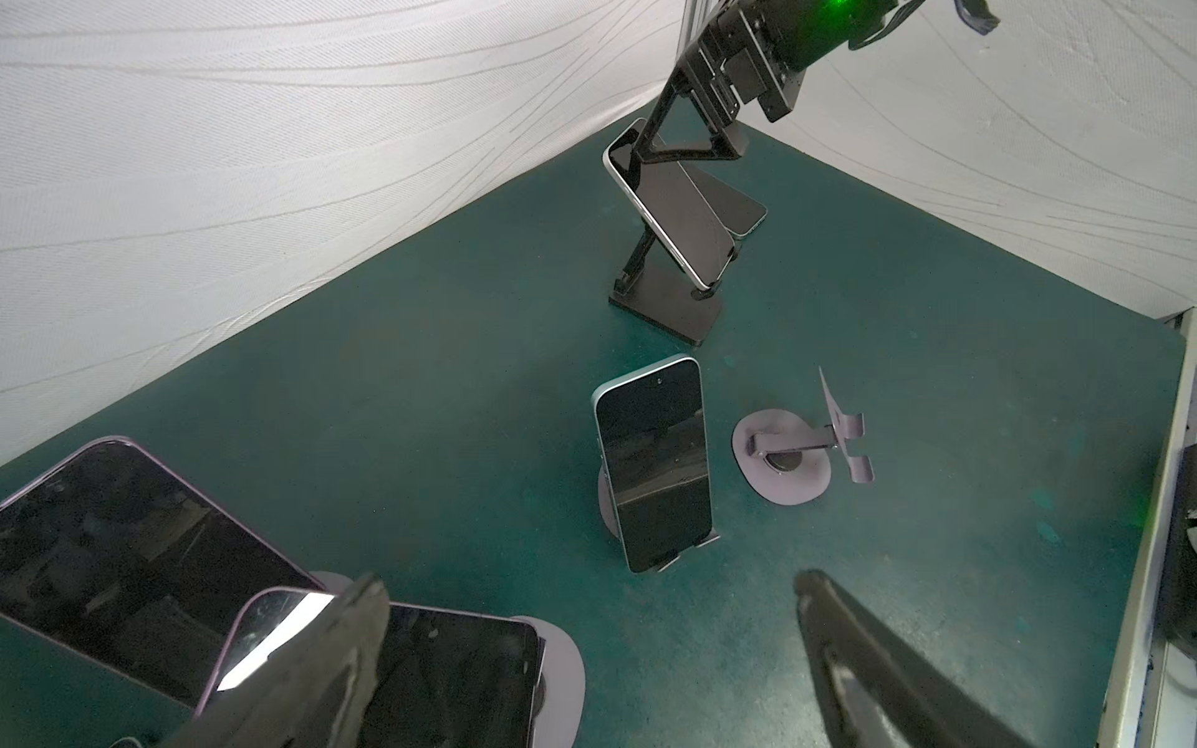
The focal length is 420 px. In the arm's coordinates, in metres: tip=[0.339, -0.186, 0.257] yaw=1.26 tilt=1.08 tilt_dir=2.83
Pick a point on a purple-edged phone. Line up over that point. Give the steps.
Purple-edged phone: pixel (422, 674)
Spot straight below the gripper: (582, 652)
Gap right in the image ~ -0.076 m
Gap up in the image ~ -0.012 m
Image right, in the arm's axes = (cos(yaw), sin(yaw)) = (cos(1.26), sin(1.26)) = (0.306, 0.952)
Image up, in the arm's axes = (-sin(yaw), cos(yaw)) = (-0.952, 0.306)
Move = gap right * image right + gap up * image up = -0.076 * (0.306, 0.952) + (-0.012) * (-0.952, 0.306) = (-0.012, -0.076) m
Goal = tip + move = (0.339, -0.186) + (-0.012, -0.076) = (0.327, -0.262) m
Distance to move = sqrt((-0.012)**2 + (-0.076)**2) = 0.077 m
Lined up to begin with (within 0.02 m)? 0.077 >= 0.02, so no
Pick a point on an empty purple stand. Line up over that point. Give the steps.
Empty purple stand: pixel (784, 467)
Spot straight below the gripper: (582, 652)
Gap right in the image ~ 0.177 m
Gap up in the image ~ 0.126 m
Image right, in the arm's axes = (cos(yaw), sin(yaw)) = (cos(1.26), sin(1.26)) = (0.306, 0.952)
Image up, in the arm's axes = (-sin(yaw), cos(yaw)) = (-0.952, 0.306)
Move = gap right * image right + gap up * image up = 0.177 * (0.306, 0.952) + 0.126 * (-0.952, 0.306) = (-0.066, 0.207) m
Goal = tip + move = (0.339, -0.186) + (-0.066, 0.207) = (0.273, 0.021) m
Distance to move = sqrt((-0.066)**2 + 0.207**2) = 0.217 m
Lined up to begin with (within 0.02 m)? 0.217 >= 0.02, so no
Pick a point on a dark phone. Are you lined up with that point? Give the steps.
Dark phone: pixel (655, 467)
Spot straight below the gripper: (582, 652)
Gap right in the image ~ 0.046 m
Gap up in the image ~ 0.089 m
Image right, in the arm's axes = (cos(yaw), sin(yaw)) = (cos(1.26), sin(1.26)) = (0.306, 0.952)
Image up, in the arm's axes = (-sin(yaw), cos(yaw)) = (-0.952, 0.306)
Move = gap right * image right + gap up * image up = 0.046 * (0.306, 0.952) + 0.089 * (-0.952, 0.306) = (-0.071, 0.071) m
Goal = tip + move = (0.339, -0.186) + (-0.071, 0.071) = (0.268, -0.115) m
Distance to move = sqrt((-0.071)**2 + 0.071**2) = 0.100 m
Lined up (within 0.02 m)? 0.100 >= 0.02, so no
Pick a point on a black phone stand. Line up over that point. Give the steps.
Black phone stand: pixel (666, 304)
Spot straight below the gripper: (582, 652)
Gap right in the image ~ 0.092 m
Gap up in the image ~ 0.301 m
Image right, in the arm's axes = (cos(yaw), sin(yaw)) = (cos(1.26), sin(1.26)) = (0.306, 0.952)
Image up, in the arm's axes = (-sin(yaw), cos(yaw)) = (-0.952, 0.306)
Move = gap right * image right + gap up * image up = 0.092 * (0.306, 0.952) + 0.301 * (-0.952, 0.306) = (-0.258, 0.180) m
Goal = tip + move = (0.339, -0.186) + (-0.258, 0.180) = (0.081, -0.006) m
Distance to move = sqrt((-0.258)**2 + 0.180**2) = 0.315 m
Lined up to begin with (within 0.02 m)? 0.315 >= 0.02, so no
